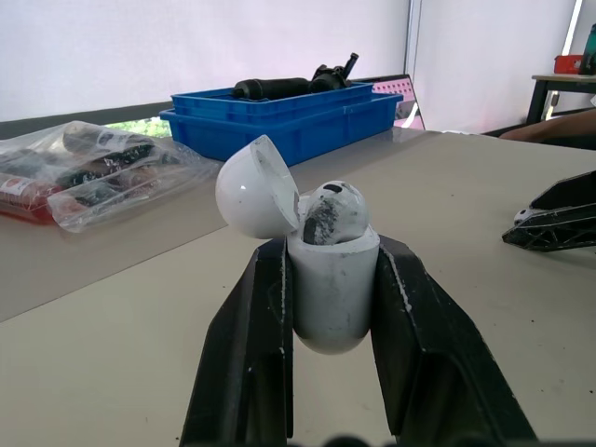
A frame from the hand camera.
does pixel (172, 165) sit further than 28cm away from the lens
yes
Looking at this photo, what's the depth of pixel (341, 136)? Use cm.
55.7cm
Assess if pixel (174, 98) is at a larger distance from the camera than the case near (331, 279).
yes
